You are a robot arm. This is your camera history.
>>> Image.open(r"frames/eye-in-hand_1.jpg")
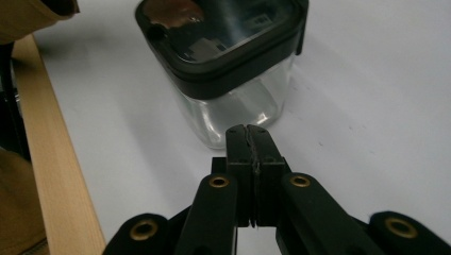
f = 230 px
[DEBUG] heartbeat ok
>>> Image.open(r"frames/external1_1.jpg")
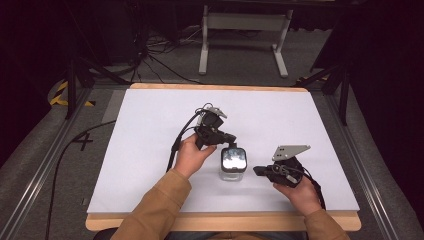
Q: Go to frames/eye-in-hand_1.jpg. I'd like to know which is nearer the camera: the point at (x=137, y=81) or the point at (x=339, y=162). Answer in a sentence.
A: The point at (x=339, y=162) is nearer.
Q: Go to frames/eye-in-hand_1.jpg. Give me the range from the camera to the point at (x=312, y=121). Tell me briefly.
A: Maybe 18.0cm.
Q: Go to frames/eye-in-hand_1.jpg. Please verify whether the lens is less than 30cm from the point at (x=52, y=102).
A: Yes
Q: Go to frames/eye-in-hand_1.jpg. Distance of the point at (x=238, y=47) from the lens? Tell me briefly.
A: Somewhere near 10.3cm.
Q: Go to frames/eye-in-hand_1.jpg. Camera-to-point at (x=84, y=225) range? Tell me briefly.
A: About 15.9cm from the camera.
